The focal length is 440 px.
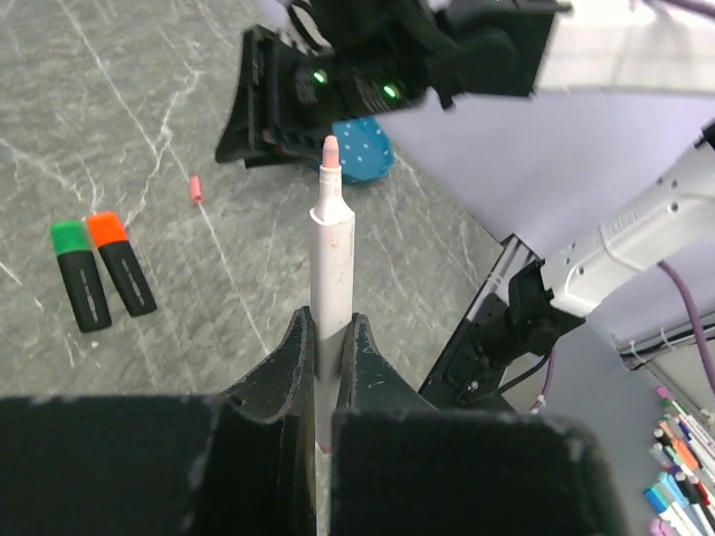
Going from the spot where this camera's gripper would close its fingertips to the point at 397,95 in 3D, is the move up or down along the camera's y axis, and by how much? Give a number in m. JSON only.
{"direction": "up", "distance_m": 0.142}

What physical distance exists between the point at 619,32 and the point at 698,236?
20.7 centimetres

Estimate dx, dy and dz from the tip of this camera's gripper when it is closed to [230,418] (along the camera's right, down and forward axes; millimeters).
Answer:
(-6, -4, -110)

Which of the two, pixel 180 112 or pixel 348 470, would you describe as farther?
pixel 180 112

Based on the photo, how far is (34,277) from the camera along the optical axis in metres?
0.364

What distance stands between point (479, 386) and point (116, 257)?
0.430 metres

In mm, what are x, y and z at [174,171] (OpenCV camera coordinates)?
(-208, -114, 499)

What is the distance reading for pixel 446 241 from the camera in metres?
0.695

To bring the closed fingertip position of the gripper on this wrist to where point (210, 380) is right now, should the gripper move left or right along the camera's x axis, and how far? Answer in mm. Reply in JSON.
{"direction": "left", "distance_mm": 125}

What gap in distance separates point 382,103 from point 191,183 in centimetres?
27.3

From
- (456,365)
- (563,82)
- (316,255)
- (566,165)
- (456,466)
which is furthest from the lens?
(566,165)

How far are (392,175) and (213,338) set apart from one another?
423 millimetres

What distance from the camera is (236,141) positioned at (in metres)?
0.391

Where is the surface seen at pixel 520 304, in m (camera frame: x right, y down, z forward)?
(0.190, 0.039, 0.505)

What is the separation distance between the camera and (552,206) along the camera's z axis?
755mm

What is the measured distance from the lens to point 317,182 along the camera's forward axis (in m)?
0.614

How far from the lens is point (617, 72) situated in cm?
28.4

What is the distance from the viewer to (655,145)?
0.635 metres

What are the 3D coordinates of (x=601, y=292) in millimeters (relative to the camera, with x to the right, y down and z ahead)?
(252, 22, 446)

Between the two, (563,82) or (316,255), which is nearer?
(316,255)

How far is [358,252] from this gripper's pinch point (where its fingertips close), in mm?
431

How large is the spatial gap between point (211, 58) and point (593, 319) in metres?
0.778

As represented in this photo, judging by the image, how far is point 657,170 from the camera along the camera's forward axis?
0.650m

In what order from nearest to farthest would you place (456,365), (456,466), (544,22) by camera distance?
(456,466) < (544,22) < (456,365)

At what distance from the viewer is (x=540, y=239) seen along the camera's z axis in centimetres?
79.8

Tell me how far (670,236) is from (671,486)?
0.450 meters

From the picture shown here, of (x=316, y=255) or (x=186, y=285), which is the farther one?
(x=186, y=285)
